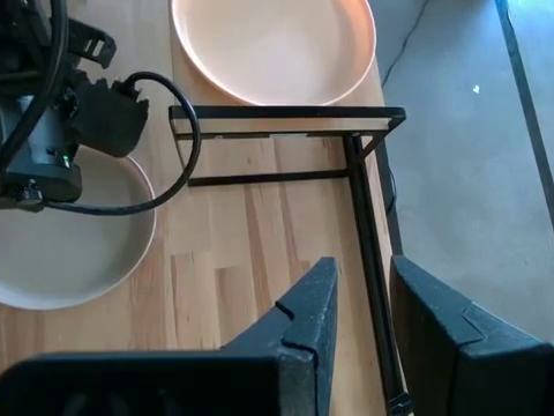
How far is the fingertip position from the beige plate at <283, 51>, in centimeters? Answer in JSON. Answer: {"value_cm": 30.5}
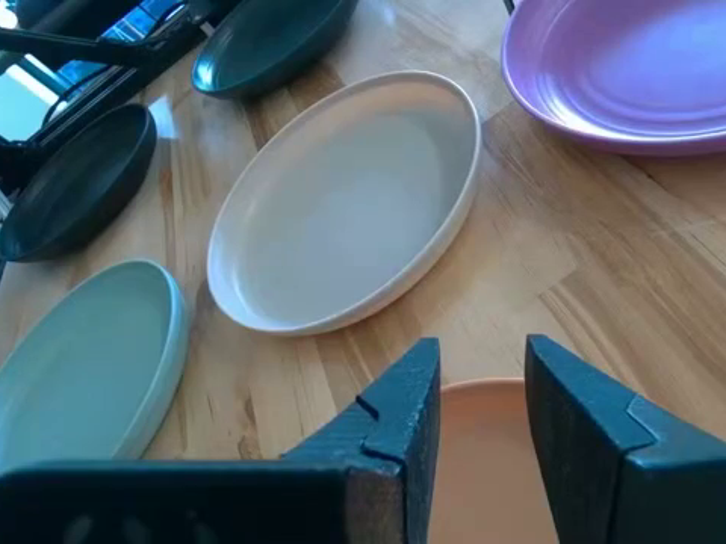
How far is the fingertip position from the beige plate at <492, 511>, in centimeters? Answer in JSON. Answer: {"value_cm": 9.4}
